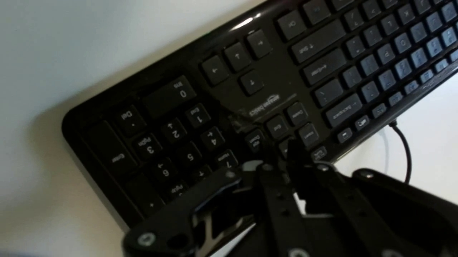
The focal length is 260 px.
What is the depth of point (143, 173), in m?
0.173
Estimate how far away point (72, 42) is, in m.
0.167
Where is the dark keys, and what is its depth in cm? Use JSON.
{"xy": [276, 127], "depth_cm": 19.4}
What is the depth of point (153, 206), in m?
0.176
